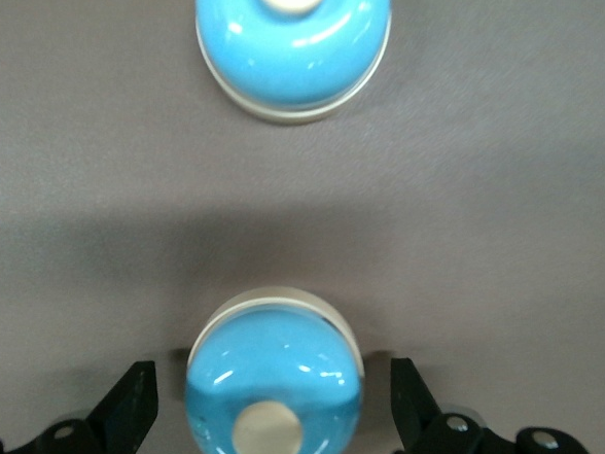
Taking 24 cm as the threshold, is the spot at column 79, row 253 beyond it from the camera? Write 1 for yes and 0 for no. 0
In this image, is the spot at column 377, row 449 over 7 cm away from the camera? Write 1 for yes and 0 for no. 1
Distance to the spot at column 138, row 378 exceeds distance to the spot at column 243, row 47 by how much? Close to 2.6 cm.
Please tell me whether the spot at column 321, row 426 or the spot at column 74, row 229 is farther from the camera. The spot at column 74, row 229 is more distant.
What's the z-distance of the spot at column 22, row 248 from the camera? The spot at column 22, row 248 sits about 14.8 cm away.
